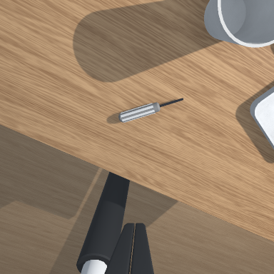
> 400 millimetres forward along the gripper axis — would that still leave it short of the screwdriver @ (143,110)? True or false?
false
